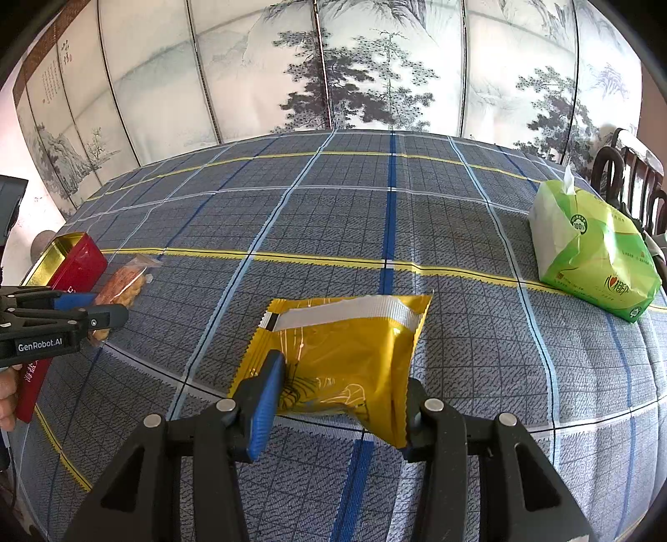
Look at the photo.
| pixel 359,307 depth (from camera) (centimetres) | 10.8 |
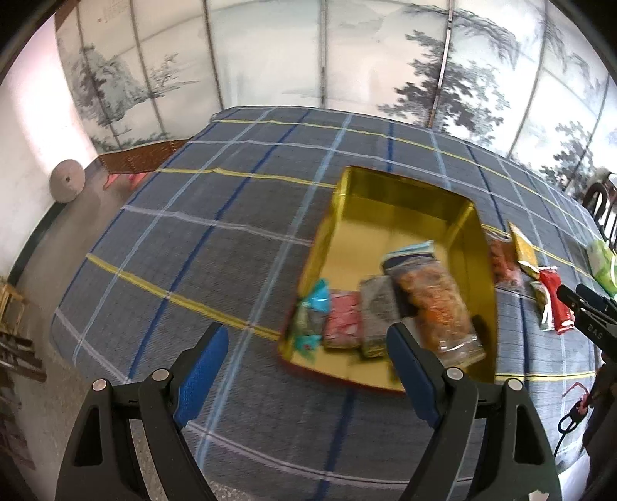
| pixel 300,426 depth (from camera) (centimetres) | 15.7 |
